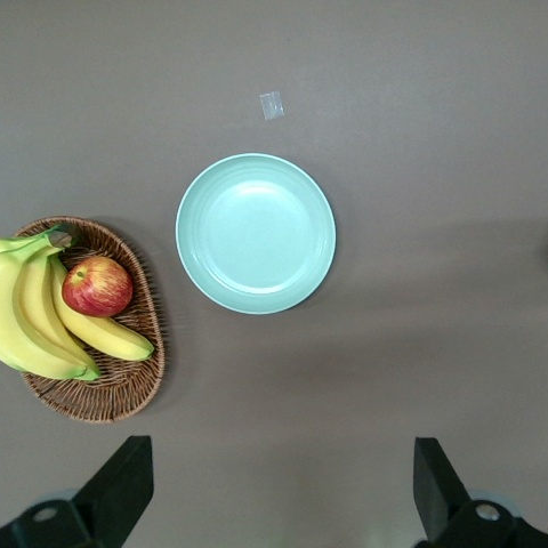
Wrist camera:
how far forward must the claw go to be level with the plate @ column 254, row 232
It's 40.6 centimeters.

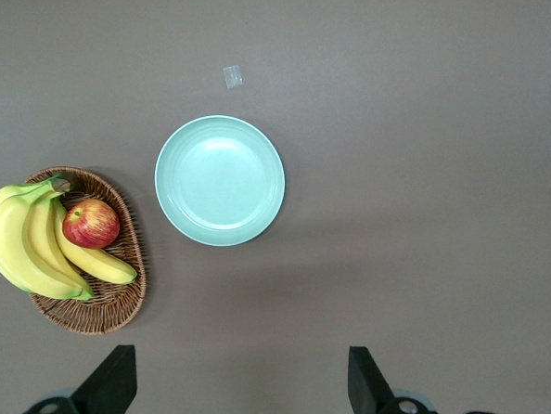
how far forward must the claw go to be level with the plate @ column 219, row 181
It's 40.6 centimeters.

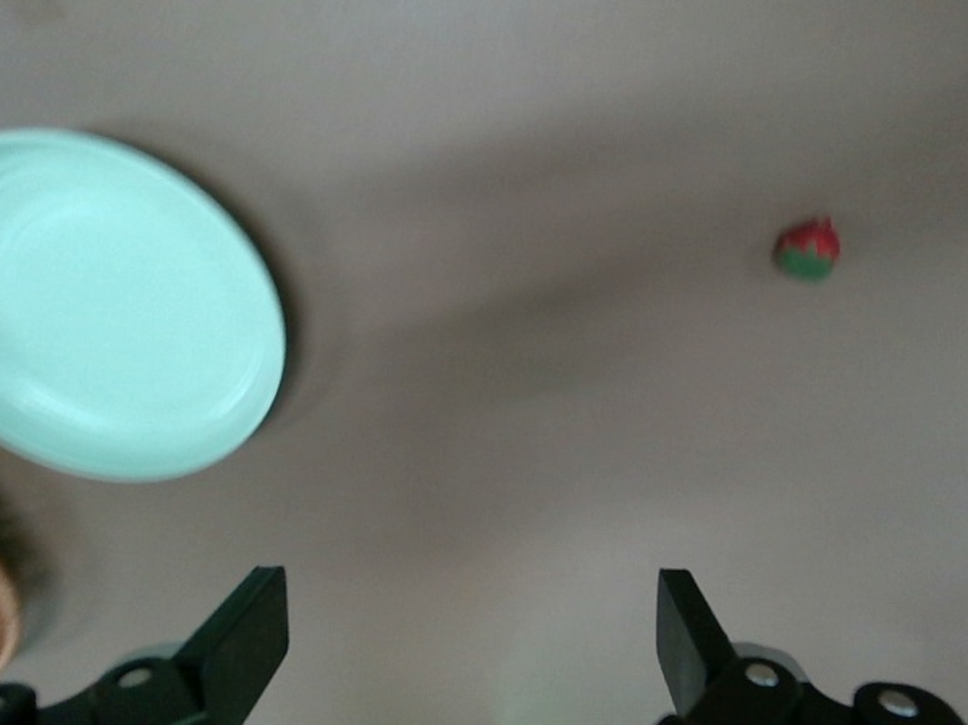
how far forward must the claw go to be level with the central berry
It's 18.4 centimeters.

